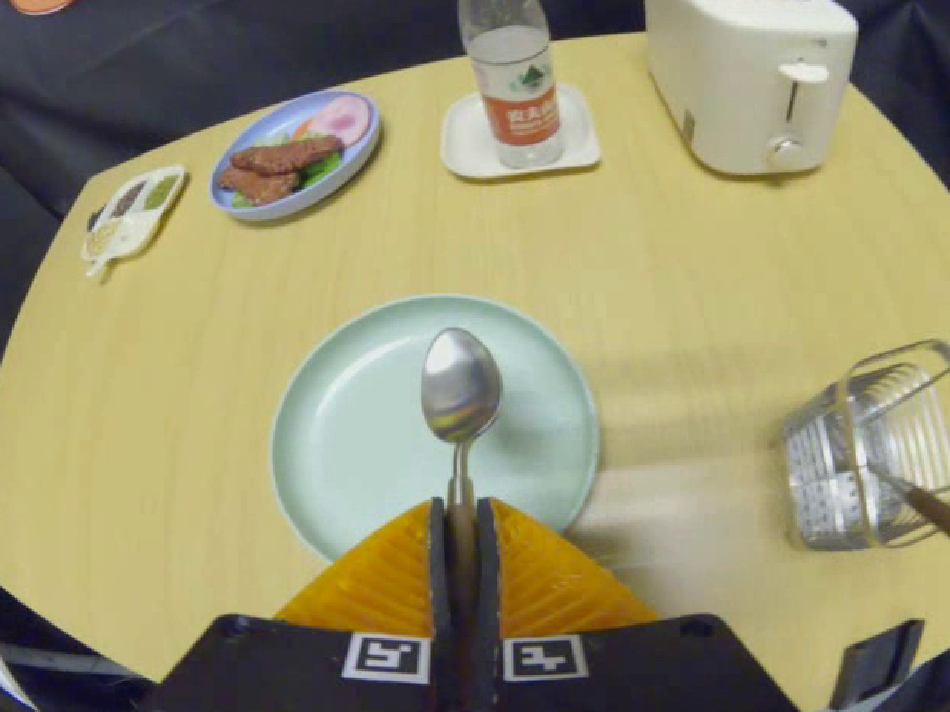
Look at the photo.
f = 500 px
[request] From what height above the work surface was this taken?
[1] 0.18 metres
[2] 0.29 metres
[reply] 2
